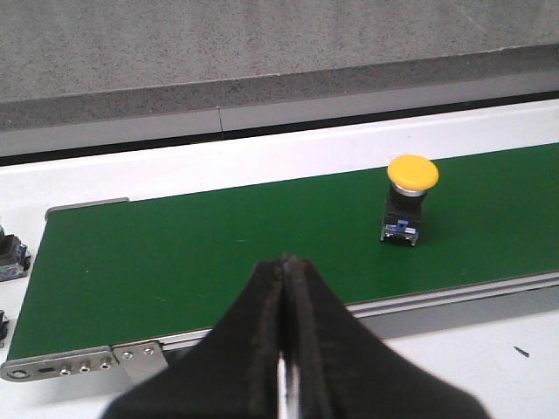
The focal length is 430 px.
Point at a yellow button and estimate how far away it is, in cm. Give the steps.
Position in the image: (412, 172)
Opposite edges: (388, 172), (438, 172)
Apparent span = 438 - 388 = 50 px
True span ~ 3.7 cm
Distance from the camera = focal length * true span / apparent span = 430 * 3.7 / 50 = 31.8 cm
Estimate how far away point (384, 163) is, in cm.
55.2
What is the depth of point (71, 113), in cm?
52.8
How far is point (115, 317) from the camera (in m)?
0.334
